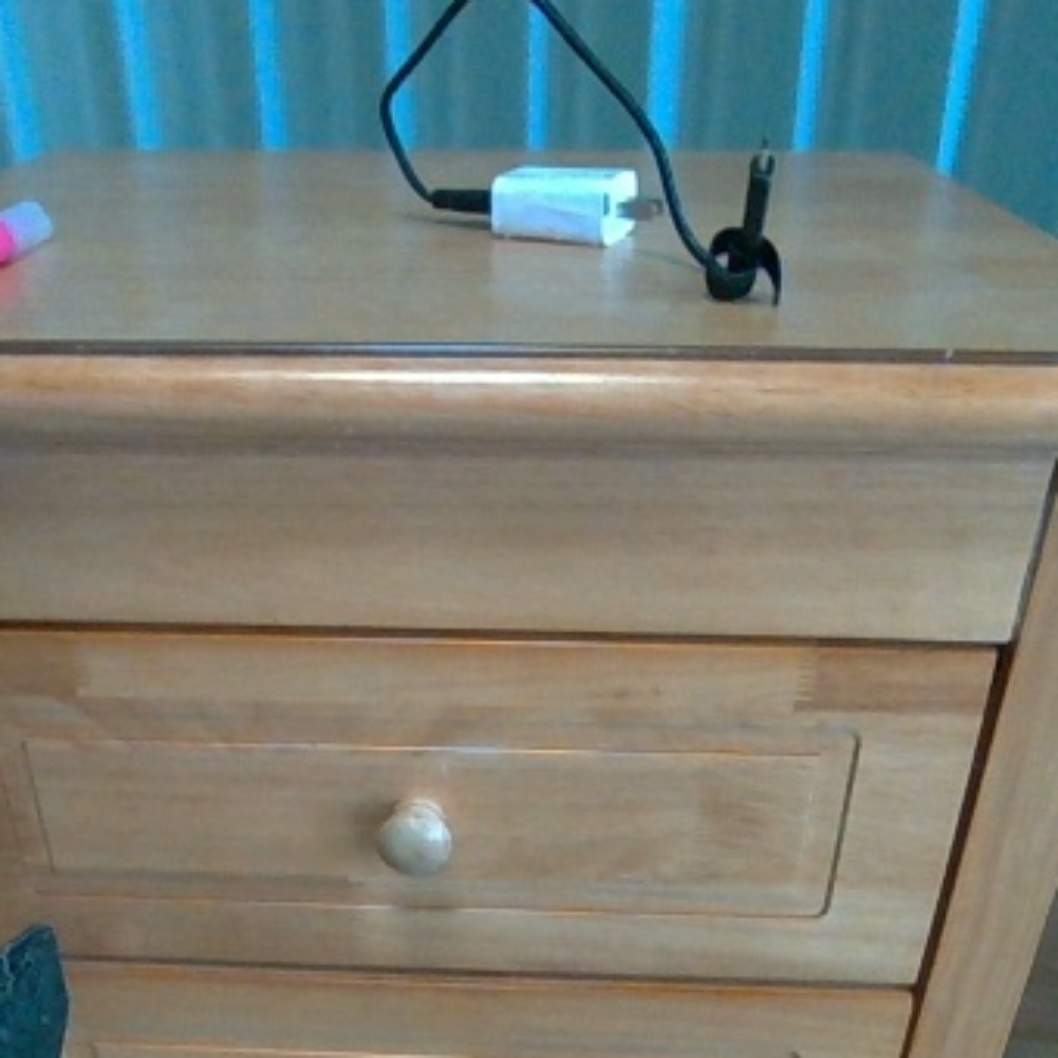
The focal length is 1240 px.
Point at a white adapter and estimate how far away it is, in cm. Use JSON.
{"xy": [583, 206], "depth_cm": 44.9}
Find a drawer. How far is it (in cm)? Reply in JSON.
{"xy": [175, 798], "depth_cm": 43.1}
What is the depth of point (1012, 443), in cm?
33.5
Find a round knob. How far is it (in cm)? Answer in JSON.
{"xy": [418, 838], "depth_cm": 41.3}
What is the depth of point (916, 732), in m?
0.400
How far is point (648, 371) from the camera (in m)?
0.335
